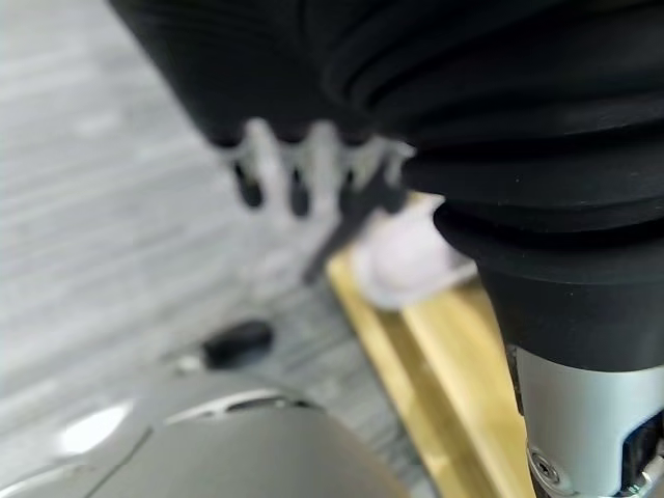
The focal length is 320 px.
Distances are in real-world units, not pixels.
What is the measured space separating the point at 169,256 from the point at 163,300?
0.075 metres

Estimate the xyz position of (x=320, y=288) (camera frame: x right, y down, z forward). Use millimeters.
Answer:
(-35, 40, 601)

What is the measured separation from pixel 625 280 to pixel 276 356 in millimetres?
537

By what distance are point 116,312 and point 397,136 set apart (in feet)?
1.924

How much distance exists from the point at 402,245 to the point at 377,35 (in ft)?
0.869

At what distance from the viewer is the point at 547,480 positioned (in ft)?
0.393

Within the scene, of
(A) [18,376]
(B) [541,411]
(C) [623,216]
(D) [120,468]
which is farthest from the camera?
(A) [18,376]

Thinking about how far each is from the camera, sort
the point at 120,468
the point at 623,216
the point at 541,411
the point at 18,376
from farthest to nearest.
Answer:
the point at 18,376
the point at 120,468
the point at 541,411
the point at 623,216

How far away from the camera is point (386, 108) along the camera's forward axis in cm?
7.2

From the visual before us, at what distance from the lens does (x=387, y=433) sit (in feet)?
1.895

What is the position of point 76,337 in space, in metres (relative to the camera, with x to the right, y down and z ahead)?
(-0.405, 0.108, 0.503)

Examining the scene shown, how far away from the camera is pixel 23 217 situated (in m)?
0.524

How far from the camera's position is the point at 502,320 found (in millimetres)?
99

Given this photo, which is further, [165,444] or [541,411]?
[165,444]

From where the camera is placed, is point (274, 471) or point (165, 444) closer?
point (274, 471)

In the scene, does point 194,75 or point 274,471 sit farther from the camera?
point 274,471

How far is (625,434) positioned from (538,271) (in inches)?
2.64

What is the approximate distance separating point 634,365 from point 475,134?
0.072 m

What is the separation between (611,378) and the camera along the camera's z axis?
0.087 m

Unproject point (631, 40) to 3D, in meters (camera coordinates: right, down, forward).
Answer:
(0.041, -0.032, 0.044)

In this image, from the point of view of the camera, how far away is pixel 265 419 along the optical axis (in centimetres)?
16.0

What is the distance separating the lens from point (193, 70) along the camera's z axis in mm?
78

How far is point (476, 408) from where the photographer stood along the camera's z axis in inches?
12.59
